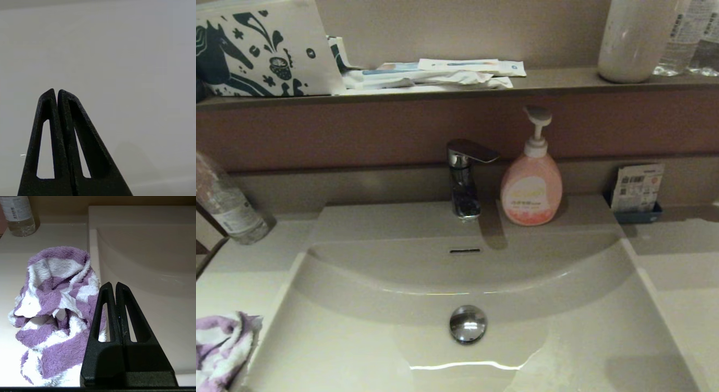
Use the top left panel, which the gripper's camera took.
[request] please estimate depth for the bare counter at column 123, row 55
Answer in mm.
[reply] The depth is 298 millimeters.
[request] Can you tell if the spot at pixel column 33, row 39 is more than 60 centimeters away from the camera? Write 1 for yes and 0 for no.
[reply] 0
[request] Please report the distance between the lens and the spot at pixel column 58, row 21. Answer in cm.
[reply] It's 31.8 centimeters away.
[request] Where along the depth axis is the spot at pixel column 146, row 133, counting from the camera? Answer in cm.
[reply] That's 24.7 centimeters.
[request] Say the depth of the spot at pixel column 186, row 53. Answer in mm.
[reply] It's roughly 311 millimeters from the lens.
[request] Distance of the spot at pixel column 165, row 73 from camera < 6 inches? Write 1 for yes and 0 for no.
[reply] 0
